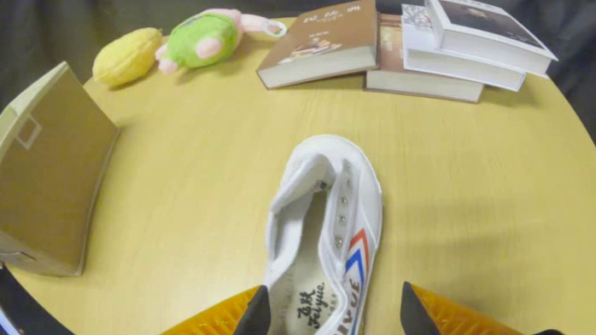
Length of the straight line joining pixel [311, 66] and pixel [172, 226], in m? Return JSON.
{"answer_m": 0.282}

depth check: pixel [181, 5] beyond pixel [265, 75]? Return JSON.
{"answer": true}

Estimate the distance between the camera and pixel [521, 66]. (Unit: m) Return JSON.
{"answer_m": 0.262}

Is pixel [172, 226] or is pixel [311, 66] the farther one from the camera? Return JSON.
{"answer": "pixel [311, 66]"}

How far away from the viewer does pixel [240, 186] sit, in m? Return JSON.
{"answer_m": 0.298}

